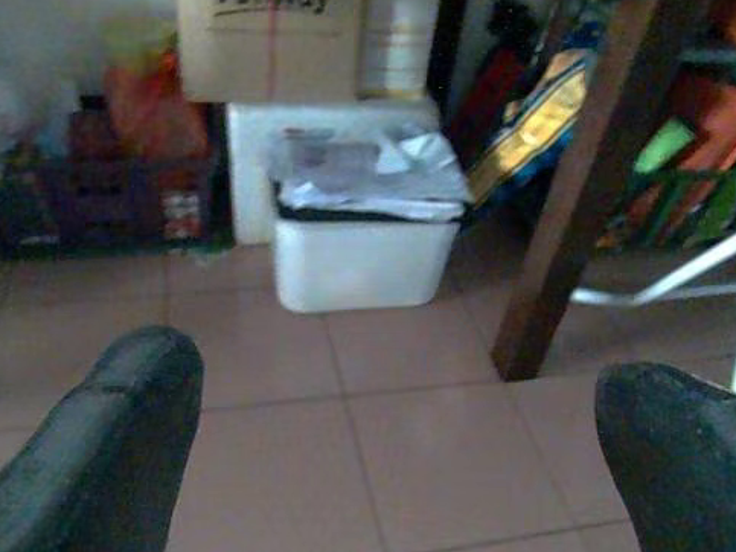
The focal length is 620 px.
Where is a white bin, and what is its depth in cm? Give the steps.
Pixel: (334, 266)
Opposite edges: (275, 264), (444, 268)
Apparent size = √((444 - 275)² + (268 - 264)²) = 169 px
True size ≈ 28.0 cm
Distance from the camera = focal length · true size / apparent size = 620 · 28.0 / 169 = 102.7 cm
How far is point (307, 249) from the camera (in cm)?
94.8
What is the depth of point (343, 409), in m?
0.923
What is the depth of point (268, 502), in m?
0.813
